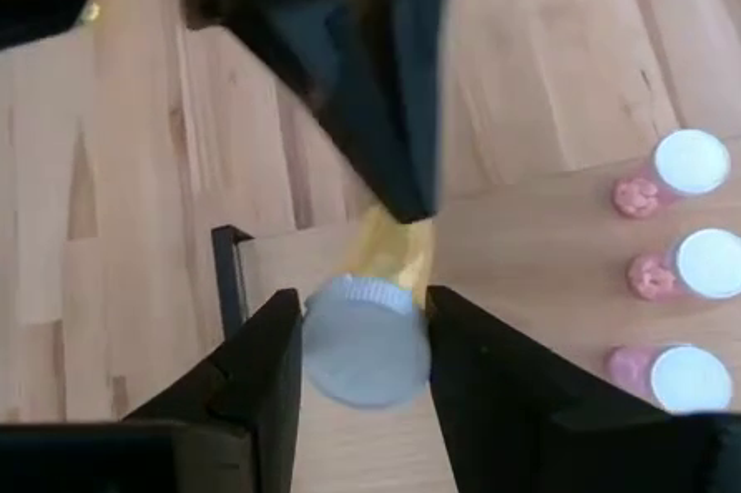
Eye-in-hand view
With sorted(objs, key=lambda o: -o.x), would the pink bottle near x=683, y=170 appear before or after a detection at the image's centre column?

Before.

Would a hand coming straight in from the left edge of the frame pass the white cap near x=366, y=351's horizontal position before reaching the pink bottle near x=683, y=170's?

Yes.

